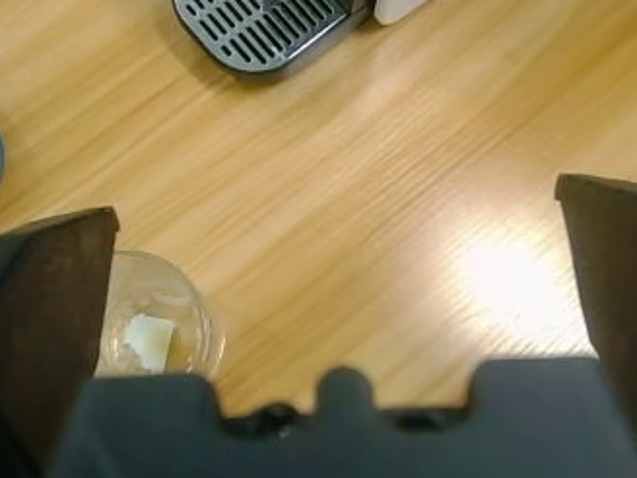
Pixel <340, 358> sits 31.4 centimeters from the camera.
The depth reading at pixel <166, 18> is 34.7 centimeters.
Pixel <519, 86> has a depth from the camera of 34.8 centimeters.
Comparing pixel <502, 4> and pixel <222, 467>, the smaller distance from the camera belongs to pixel <222, 467>.
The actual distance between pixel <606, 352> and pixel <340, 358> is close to 22.2 centimeters.
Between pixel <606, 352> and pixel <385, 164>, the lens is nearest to pixel <606, 352>.
